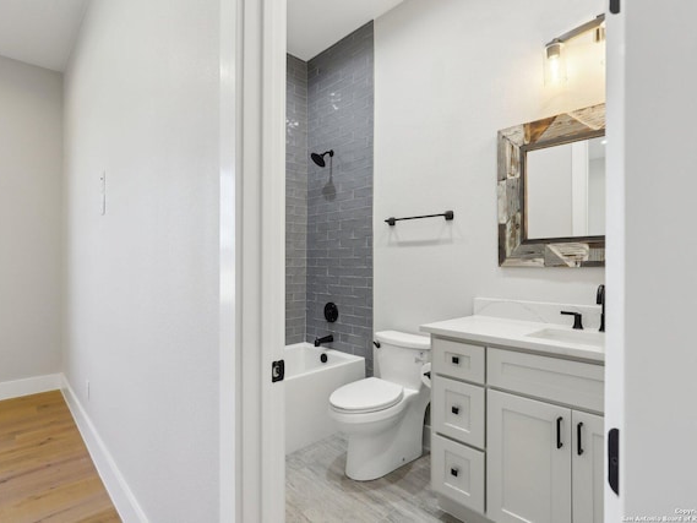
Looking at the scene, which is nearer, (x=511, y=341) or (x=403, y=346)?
(x=511, y=341)

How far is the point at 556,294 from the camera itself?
6.29ft

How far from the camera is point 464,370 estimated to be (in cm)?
171

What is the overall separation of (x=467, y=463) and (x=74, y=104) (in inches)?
139

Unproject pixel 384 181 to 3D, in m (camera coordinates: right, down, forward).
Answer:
(0.24, -0.55, 2.70)

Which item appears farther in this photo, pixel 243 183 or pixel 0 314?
pixel 0 314

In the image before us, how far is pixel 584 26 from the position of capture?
1817mm

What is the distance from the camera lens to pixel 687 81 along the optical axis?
12.2 inches

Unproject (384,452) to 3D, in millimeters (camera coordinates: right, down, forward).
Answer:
(191, 1042, 2134)

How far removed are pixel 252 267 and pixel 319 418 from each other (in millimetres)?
1916

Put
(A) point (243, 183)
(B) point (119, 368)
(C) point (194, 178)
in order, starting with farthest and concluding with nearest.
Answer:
(B) point (119, 368)
(C) point (194, 178)
(A) point (243, 183)

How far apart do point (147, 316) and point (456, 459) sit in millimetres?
1444

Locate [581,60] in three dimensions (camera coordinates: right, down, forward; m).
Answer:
(1.08, -0.93, 1.85)

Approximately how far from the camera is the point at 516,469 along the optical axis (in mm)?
1554

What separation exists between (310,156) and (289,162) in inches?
7.2

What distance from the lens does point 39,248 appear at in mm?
3318

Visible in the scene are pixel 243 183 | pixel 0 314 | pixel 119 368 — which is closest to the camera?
pixel 243 183

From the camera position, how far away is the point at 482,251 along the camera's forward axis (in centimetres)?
220

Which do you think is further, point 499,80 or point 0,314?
point 0,314

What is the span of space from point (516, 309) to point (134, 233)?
186 cm

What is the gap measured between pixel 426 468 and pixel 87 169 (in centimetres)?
278

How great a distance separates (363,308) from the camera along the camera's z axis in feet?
9.34

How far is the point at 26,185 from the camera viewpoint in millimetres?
3236
